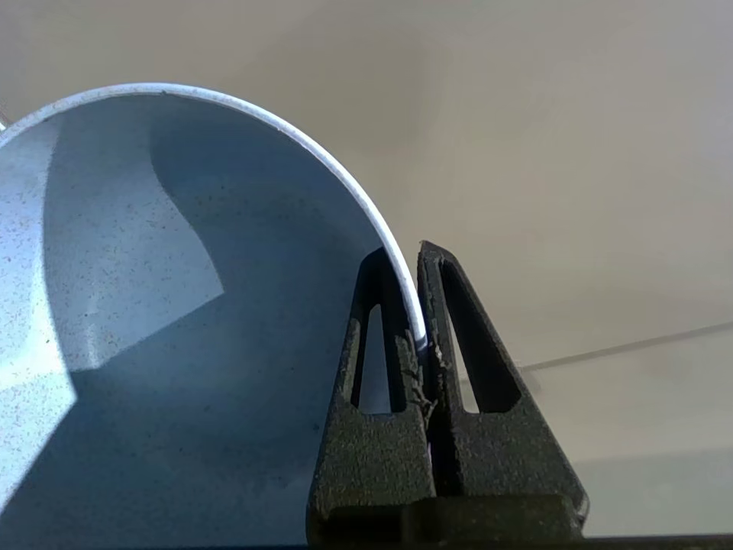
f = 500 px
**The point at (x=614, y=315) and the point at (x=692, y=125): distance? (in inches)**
Straight line: 4 inches.

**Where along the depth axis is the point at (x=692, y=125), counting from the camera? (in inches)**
Around 8 inches.

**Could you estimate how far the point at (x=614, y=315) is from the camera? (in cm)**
Maybe 28 centimeters.

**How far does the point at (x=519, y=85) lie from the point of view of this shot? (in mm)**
About 207 millimeters.

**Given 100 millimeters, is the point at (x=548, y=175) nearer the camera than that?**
no

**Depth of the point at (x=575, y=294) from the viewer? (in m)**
Roughly 0.27 meters from the viewpoint.

